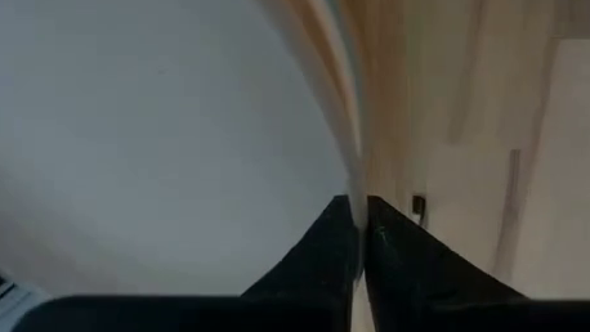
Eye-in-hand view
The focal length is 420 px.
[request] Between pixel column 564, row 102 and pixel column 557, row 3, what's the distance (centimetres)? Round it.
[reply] 4cm
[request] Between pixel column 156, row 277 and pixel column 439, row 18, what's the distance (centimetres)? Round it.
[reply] 15cm
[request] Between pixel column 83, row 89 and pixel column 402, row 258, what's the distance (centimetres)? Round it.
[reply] 12cm
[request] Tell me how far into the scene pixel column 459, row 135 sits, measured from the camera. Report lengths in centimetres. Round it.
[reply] 18cm
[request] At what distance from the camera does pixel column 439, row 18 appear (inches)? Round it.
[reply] 6in
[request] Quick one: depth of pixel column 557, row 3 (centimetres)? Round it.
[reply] 14cm
